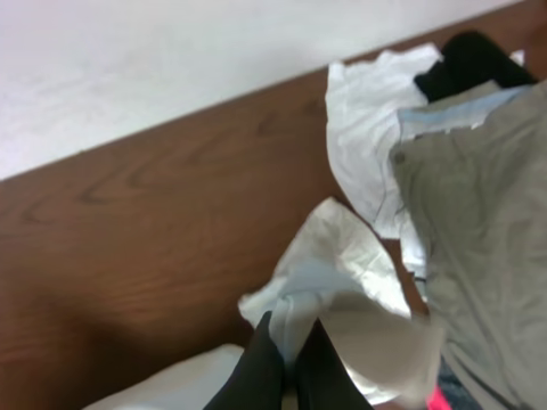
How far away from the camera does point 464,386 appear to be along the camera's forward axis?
37.5 centimetres

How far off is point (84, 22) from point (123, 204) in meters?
0.279

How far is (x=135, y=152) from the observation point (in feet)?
2.242

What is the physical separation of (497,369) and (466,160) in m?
0.258

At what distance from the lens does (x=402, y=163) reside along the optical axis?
19.93 inches

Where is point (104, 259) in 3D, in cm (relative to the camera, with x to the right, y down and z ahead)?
(-26.8, 8.6, 60.1)

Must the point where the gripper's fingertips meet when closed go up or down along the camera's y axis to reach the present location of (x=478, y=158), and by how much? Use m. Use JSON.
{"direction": "up", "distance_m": 0.096}

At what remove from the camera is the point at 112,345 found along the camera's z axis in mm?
535

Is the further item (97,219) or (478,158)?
(97,219)

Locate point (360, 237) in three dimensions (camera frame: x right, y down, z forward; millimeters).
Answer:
(121, 45, 506)

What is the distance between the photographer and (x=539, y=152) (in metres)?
0.446

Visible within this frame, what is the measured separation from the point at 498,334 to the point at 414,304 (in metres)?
0.100

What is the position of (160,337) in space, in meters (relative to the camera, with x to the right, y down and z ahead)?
(-0.157, 0.185, 0.523)

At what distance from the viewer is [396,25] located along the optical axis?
623 millimetres

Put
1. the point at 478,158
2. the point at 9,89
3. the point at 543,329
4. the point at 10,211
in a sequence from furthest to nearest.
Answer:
1. the point at 10,211
2. the point at 9,89
3. the point at 478,158
4. the point at 543,329

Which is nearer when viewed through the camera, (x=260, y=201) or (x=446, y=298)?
(x=446, y=298)

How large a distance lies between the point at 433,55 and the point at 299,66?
229 mm

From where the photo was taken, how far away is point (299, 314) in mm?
87

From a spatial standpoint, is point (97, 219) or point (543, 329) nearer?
point (543, 329)

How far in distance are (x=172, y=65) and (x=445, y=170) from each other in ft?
1.455

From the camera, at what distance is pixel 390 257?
0.492 meters

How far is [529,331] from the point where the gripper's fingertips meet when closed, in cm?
40.3

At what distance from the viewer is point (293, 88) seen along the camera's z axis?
66.2 cm

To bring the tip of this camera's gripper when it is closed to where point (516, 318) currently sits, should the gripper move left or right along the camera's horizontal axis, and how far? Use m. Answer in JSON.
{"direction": "right", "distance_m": 0.259}

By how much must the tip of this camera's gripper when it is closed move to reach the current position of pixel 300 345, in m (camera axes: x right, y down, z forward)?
(0.001, -0.006, -0.021)

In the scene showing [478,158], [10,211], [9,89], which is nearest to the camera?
[478,158]

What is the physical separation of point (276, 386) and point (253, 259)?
0.482m
